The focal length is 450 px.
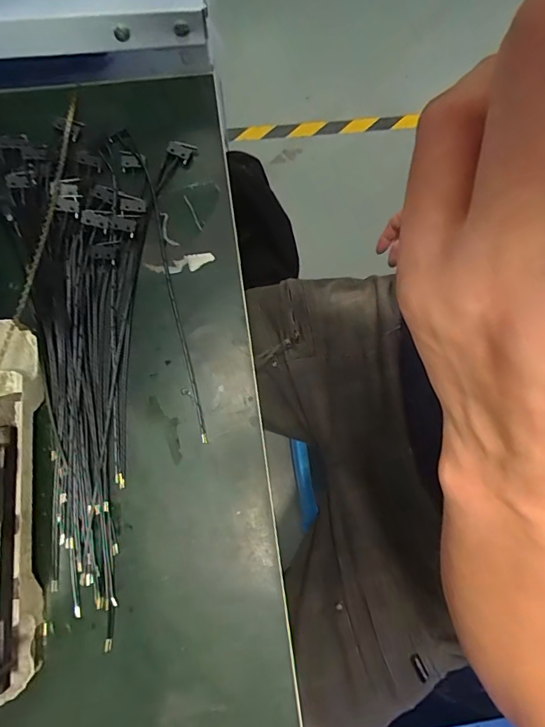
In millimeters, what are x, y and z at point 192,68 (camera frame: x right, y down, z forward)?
(-71, -263, 403)

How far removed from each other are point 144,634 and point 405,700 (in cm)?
29.3

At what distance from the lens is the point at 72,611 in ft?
0.966

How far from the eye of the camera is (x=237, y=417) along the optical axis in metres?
0.330

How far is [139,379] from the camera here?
0.337 m

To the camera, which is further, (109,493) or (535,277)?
(109,493)

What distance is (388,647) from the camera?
42.8 centimetres

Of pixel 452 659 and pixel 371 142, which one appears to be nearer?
pixel 452 659

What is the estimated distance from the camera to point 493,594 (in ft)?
0.610

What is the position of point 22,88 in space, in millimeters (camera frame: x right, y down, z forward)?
(-218, -240, 394)

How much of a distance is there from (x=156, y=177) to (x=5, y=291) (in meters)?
0.151

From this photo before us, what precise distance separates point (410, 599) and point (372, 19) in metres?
1.559

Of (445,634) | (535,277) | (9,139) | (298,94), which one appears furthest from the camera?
(298,94)

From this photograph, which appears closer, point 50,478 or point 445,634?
point 50,478

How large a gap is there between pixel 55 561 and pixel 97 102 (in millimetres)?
379

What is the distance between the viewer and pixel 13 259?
1.162 ft

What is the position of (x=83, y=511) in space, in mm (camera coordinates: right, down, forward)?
(-128, 100, 305)

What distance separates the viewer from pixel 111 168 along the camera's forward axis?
37.4 cm

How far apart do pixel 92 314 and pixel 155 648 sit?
0.771 feet

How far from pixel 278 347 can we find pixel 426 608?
29.7cm

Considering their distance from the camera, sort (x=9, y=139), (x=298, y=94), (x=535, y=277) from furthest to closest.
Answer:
(x=298, y=94), (x=9, y=139), (x=535, y=277)

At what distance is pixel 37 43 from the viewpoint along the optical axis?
0.369m

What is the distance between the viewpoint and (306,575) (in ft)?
1.600
